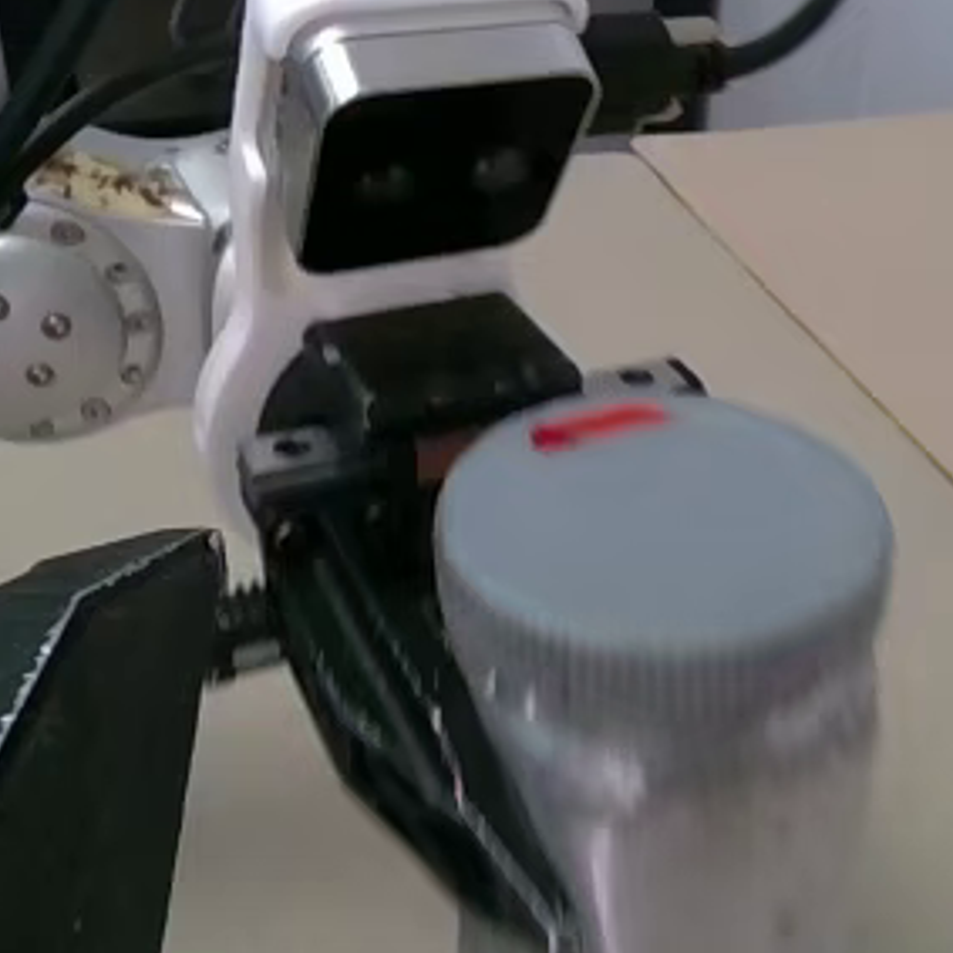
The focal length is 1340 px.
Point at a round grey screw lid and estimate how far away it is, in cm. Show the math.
Position in the image: (651, 553)
Edges: (439, 560), (890, 560)
Apparent span = 890 − 439 = 451 px
True span ≈ 4.3 cm
Depth = focal length × true span / apparent span = 1340 × 4.3 / 451 = 12.8 cm
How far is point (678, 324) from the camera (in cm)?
57.3
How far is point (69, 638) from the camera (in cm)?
7.4
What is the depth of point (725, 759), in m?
0.121
